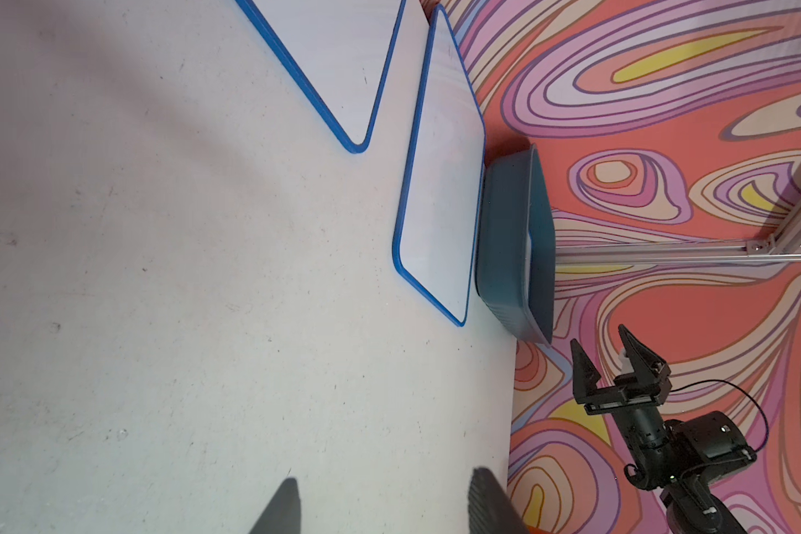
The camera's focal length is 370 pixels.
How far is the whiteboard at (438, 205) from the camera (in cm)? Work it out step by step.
Physical size: about 30.4 cm
Edges: (428, 299), (456, 44)
Apparent size = sqrt((456 - 428)^2 + (299 - 44)^2) = 257 px
Distance from the camera = focal length * physical size / apparent size = 370 * 30.4 / 257 = 43.8 cm
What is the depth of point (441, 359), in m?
0.43
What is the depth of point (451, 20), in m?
0.43
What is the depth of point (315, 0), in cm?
23.5
